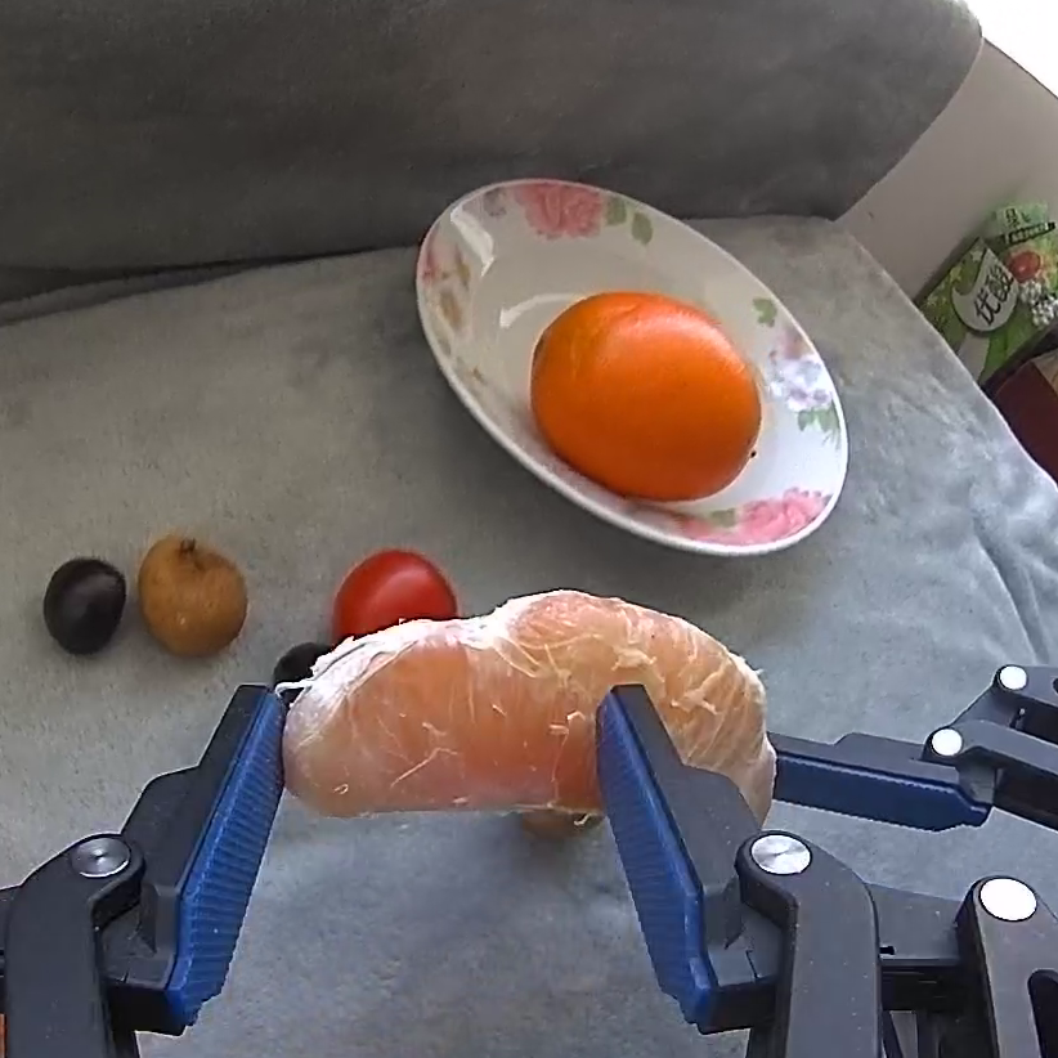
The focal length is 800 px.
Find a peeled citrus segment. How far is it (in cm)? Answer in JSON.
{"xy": [527, 720], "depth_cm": 11.8}
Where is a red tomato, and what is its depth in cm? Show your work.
Location: (394, 595)
Edge pixels: (332, 604), (447, 577)
Apparent size = √((447 − 332)² + (604 − 577)²) = 118 px
Real size ≈ 3.0 cm
Distance = focal length × real size ÷ apparent size = 800 × 3.0 ÷ 118 = 20.3 cm
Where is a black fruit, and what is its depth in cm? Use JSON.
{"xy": [84, 605], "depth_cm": 17.6}
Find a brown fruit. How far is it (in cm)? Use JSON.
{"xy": [192, 595], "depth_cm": 18.1}
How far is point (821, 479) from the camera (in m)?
0.27
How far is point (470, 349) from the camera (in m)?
0.26
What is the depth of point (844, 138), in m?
0.39
